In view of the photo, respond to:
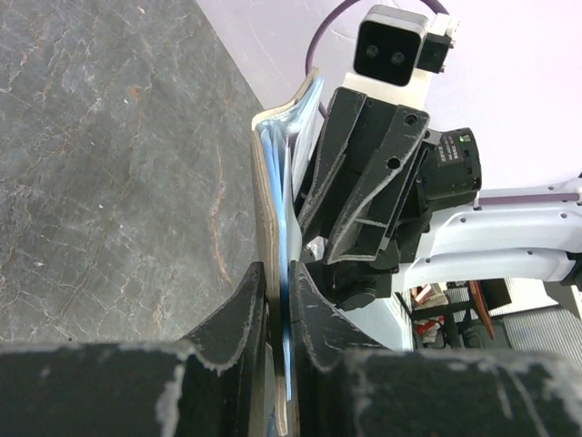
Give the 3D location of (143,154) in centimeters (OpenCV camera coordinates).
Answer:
(-14.5, -6.3, 38.3)

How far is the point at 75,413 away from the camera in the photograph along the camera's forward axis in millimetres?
30

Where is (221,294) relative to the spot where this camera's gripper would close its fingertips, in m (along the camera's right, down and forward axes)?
(-0.070, 0.063, 0.272)

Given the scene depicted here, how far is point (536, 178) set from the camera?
2.366ft

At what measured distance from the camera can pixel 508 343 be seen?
12.555ft

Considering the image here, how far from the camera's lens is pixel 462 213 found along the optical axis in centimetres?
38.7

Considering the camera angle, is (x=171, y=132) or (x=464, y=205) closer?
(x=464, y=205)

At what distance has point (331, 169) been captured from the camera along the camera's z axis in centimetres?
23.2

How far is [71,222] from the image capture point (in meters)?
0.29

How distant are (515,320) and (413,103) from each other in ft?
14.37

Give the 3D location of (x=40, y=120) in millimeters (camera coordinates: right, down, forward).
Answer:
(-193, -75, 296)

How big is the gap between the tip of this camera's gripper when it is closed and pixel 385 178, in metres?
0.10

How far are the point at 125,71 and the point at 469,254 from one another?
0.41 m

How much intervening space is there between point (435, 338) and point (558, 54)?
3673 mm

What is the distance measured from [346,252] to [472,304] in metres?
3.44

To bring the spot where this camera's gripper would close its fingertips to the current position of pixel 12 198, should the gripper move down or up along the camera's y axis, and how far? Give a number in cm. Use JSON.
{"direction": "up", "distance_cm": 3.2}

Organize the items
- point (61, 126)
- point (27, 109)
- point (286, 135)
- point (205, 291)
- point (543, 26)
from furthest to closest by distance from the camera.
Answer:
point (543, 26) > point (205, 291) > point (61, 126) > point (27, 109) > point (286, 135)

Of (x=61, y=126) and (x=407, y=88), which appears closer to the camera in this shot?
(x=407, y=88)

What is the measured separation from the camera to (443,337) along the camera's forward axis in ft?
12.12

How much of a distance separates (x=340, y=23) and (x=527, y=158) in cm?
40.4

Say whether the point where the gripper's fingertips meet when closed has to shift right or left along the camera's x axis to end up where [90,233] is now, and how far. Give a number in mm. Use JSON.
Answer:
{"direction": "left", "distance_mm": 153}

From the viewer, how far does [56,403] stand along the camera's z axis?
0.099 ft

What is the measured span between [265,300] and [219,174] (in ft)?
1.33

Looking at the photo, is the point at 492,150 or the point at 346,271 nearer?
the point at 346,271

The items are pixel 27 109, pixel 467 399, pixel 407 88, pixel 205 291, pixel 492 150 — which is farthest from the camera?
pixel 492 150

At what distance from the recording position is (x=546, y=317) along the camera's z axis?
3859 mm

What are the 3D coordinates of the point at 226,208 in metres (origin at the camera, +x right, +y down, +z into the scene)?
(-0.079, -0.012, 0.480)
